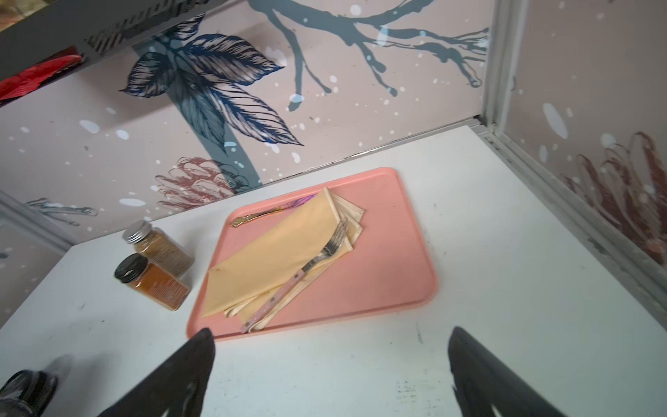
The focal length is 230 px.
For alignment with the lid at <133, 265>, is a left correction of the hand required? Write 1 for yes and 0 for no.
1
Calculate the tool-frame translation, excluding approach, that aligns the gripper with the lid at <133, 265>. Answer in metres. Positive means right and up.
[-0.301, -0.144]
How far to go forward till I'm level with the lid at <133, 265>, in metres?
0.212
